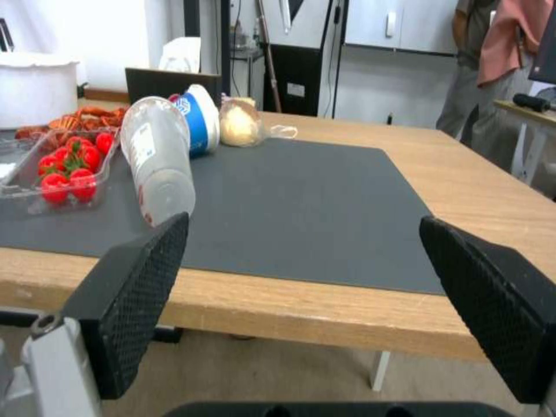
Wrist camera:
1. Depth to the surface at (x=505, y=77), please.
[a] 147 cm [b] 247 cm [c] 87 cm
[a]
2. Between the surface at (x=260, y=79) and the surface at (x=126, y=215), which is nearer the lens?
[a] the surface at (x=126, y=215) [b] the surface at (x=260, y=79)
[a]
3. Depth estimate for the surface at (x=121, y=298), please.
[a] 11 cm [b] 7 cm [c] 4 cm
[b]
